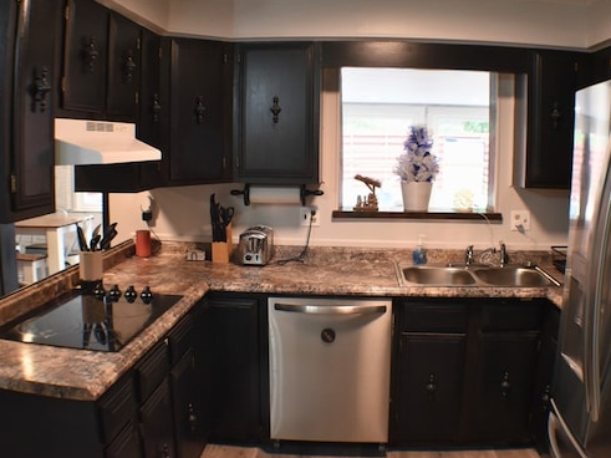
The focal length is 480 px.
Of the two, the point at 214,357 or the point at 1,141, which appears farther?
the point at 214,357

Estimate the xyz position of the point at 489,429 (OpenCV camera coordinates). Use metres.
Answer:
(0.93, 1.02, 2.38)

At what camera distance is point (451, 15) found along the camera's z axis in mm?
2449

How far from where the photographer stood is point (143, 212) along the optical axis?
2943 millimetres

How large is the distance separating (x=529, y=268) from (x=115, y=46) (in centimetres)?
238

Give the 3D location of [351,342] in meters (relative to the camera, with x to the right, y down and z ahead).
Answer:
(0.23, 0.55, 2.32)

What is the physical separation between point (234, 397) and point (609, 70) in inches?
98.8

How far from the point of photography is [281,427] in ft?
7.97

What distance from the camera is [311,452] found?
2468 mm

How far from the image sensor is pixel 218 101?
101 inches

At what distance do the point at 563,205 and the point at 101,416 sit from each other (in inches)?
104

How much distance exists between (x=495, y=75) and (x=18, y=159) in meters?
2.48

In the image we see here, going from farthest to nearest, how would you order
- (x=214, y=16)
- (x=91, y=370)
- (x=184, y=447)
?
(x=214, y=16) > (x=184, y=447) > (x=91, y=370)

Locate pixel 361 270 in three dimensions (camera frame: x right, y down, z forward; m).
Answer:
(0.31, 0.23, 2.60)

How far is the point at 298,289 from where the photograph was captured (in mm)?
2304

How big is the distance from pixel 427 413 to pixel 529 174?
1375 mm

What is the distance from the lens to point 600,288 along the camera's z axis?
4.77ft

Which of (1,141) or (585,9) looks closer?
(1,141)

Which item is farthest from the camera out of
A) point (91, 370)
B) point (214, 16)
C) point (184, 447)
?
point (214, 16)

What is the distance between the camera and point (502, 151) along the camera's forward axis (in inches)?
110

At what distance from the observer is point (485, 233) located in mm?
2825

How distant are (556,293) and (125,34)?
7.50ft

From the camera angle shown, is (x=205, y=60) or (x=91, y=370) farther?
(x=205, y=60)
